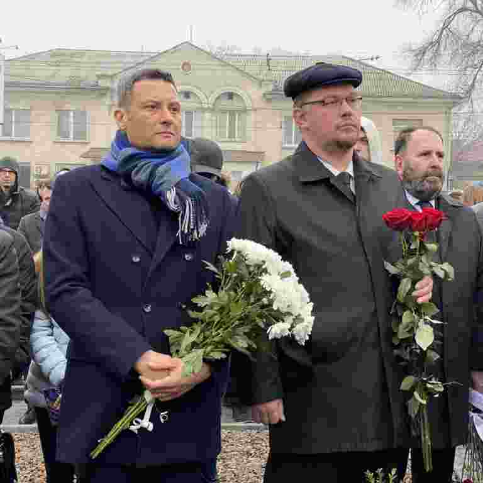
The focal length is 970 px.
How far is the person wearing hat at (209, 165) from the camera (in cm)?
633.6
